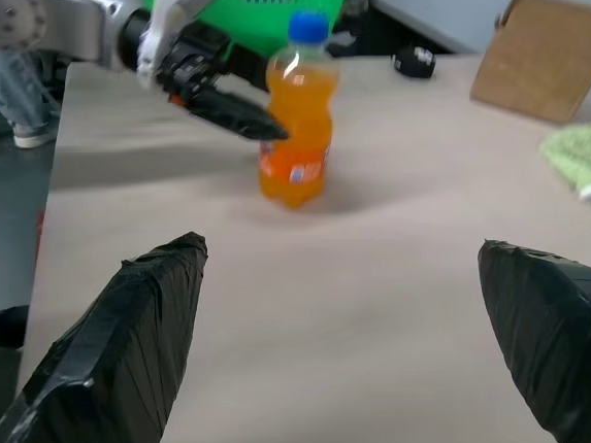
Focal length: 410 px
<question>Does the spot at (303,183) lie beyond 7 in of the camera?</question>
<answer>Yes</answer>
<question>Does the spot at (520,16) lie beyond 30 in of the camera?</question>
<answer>No</answer>
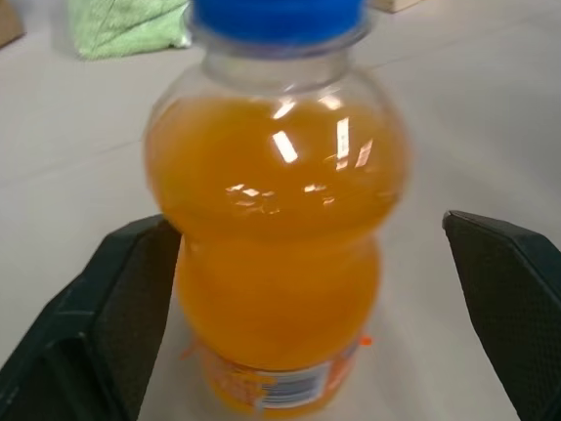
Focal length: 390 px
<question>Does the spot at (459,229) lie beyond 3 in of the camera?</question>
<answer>Yes</answer>
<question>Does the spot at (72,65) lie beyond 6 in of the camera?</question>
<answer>Yes</answer>
